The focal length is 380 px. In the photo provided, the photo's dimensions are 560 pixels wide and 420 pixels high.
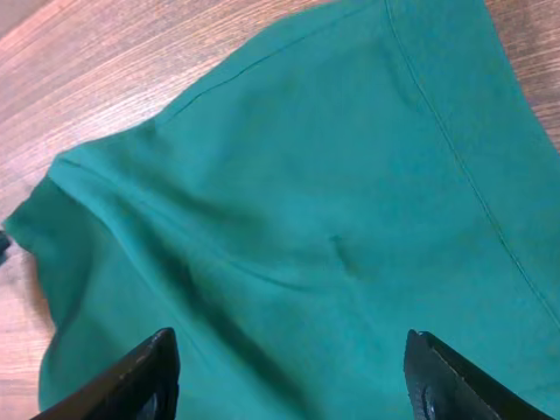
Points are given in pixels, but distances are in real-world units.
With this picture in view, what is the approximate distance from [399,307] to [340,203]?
69mm

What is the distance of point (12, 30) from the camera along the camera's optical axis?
1.414ft

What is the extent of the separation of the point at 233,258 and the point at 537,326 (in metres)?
0.184

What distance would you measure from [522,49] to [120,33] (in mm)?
315

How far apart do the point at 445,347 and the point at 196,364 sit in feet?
0.799

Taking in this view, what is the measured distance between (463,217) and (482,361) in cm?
7.6

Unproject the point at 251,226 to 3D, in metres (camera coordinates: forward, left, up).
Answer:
(0.264, 0.019, -0.012)

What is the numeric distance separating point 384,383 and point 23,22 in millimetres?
496

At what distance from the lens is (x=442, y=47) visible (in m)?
0.196

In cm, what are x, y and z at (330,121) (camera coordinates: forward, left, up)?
(23.3, -3.2, 5.4)

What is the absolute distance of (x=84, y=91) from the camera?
365 mm

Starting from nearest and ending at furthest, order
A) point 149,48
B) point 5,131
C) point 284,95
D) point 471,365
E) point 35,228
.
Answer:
point 471,365 → point 284,95 → point 149,48 → point 35,228 → point 5,131

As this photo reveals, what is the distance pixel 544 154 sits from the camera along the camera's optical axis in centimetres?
18.0

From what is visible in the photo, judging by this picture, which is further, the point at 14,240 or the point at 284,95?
the point at 14,240

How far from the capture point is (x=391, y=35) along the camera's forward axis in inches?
8.21

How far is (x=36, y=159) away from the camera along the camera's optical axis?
403 mm

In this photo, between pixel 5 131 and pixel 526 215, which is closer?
pixel 526 215

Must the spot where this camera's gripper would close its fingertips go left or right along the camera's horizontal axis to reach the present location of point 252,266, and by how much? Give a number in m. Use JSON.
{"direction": "left", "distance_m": 0.023}

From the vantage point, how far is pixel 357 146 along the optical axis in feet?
0.735

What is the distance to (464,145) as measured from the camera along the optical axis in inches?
7.67

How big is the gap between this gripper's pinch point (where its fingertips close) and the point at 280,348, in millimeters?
171

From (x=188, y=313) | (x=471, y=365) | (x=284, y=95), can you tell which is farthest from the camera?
(x=188, y=313)

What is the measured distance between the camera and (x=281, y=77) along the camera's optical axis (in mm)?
246

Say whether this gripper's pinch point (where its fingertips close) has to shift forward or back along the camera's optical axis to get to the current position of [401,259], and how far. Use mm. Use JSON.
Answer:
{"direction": "forward", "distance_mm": 119}

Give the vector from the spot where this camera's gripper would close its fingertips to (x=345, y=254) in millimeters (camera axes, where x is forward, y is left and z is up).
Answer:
(134, -35, 7)

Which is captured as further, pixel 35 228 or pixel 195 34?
pixel 35 228

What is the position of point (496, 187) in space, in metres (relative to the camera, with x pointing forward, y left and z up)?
(0.189, -0.112, 0.012)
